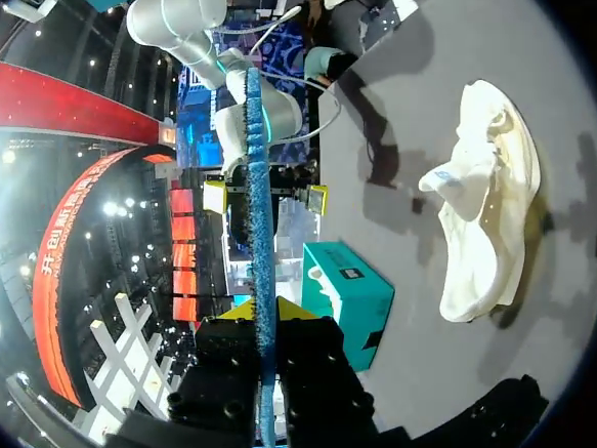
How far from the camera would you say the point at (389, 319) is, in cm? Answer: About 46.8 cm.
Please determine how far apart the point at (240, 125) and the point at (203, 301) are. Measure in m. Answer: 7.204 m or so.
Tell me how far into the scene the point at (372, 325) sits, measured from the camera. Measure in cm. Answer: Looks like 46.9 cm.
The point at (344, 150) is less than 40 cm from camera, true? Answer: No.
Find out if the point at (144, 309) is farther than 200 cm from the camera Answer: Yes.
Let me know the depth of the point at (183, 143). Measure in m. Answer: The point at (183, 143) sits about 1.947 m away.
